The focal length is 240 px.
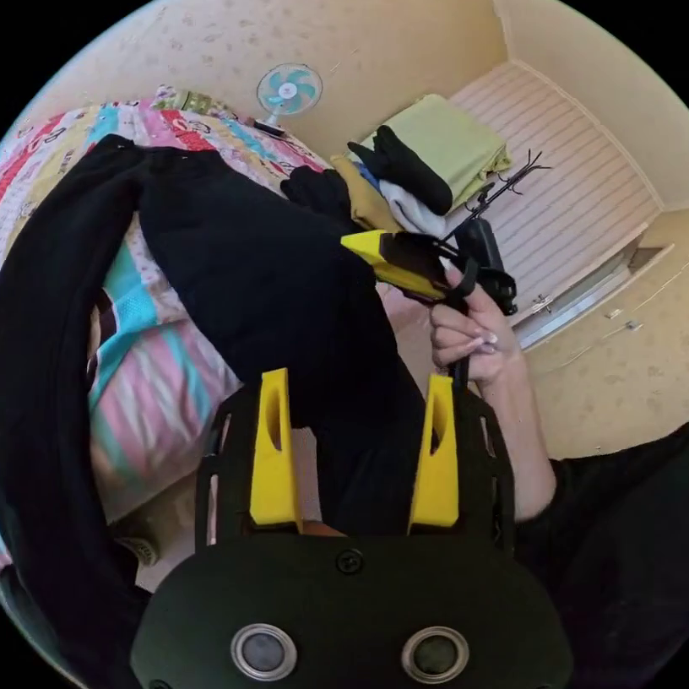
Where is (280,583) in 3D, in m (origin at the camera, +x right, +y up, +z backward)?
(-0.016, -0.053, -0.035)

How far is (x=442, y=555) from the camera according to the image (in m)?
0.04

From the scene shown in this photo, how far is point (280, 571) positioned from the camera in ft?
0.12

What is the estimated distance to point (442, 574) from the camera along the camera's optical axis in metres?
0.03

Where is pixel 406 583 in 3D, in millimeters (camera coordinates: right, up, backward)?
(13, -52, -34)

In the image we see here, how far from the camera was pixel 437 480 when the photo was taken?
64 mm

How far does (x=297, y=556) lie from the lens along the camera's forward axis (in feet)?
0.14

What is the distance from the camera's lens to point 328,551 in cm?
4.2

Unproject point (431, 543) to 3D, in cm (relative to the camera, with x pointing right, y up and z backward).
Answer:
(2.0, -4.7, -4.2)

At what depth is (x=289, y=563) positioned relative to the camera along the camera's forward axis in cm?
3.9

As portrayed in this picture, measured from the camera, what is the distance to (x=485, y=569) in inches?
1.30

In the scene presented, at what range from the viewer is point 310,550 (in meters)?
0.04
